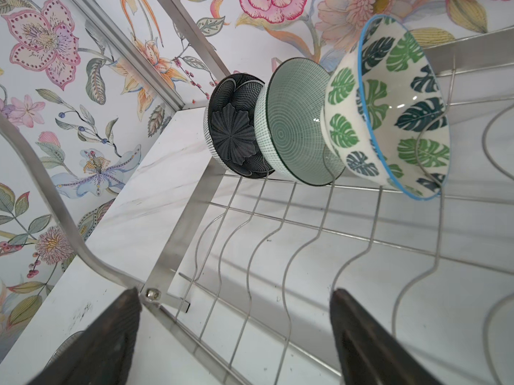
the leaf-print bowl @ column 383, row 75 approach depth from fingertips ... 0.16m
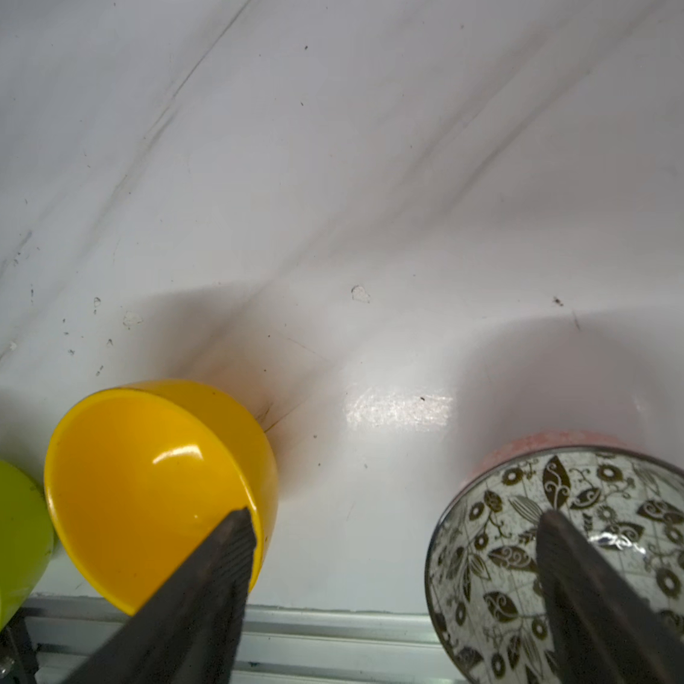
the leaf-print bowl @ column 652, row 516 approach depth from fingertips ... 0.05m
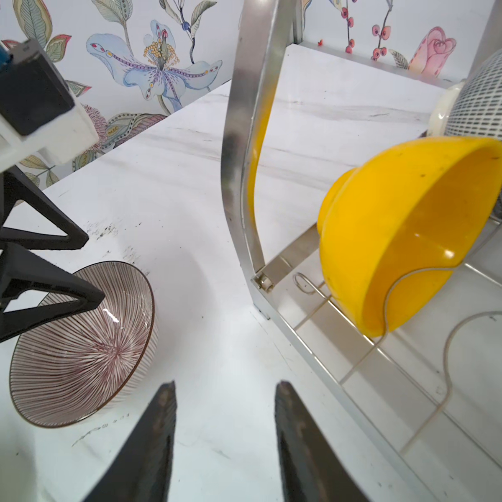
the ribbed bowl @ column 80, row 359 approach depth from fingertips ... 0.11m
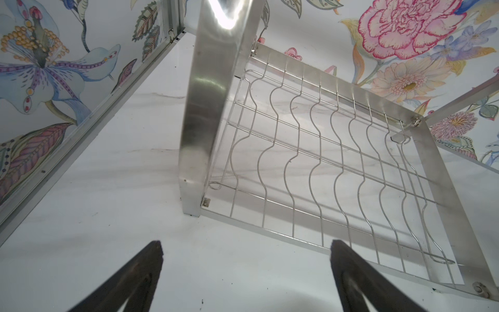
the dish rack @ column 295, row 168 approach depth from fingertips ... 0.18m
